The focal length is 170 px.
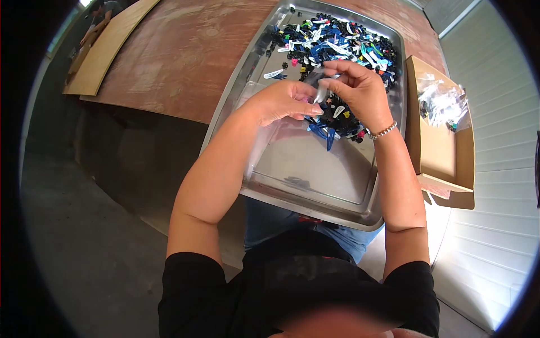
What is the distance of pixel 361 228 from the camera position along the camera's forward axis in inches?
11.50

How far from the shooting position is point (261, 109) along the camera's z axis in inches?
9.83

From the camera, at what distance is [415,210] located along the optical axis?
22.8 centimetres

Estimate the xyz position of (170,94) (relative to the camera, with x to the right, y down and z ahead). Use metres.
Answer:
(-0.307, -0.200, 0.359)

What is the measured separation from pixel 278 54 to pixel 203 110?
0.228 meters

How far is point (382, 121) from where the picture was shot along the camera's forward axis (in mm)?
212

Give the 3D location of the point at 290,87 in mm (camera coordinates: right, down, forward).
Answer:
(10, -135, 264)

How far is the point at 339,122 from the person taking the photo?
1.105ft

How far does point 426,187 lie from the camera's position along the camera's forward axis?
1.129 feet

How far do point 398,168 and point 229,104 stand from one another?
33.6 cm

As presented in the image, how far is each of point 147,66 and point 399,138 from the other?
728mm

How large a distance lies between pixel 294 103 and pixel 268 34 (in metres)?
0.276

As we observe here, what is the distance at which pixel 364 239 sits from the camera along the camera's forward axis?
18.20 inches

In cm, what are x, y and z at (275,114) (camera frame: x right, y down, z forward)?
(-1.5, -8.5, 26.1)

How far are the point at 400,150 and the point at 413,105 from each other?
18.9 centimetres

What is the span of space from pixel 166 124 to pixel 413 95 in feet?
4.664

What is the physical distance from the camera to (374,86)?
7.70 inches

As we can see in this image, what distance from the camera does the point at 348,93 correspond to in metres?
0.215
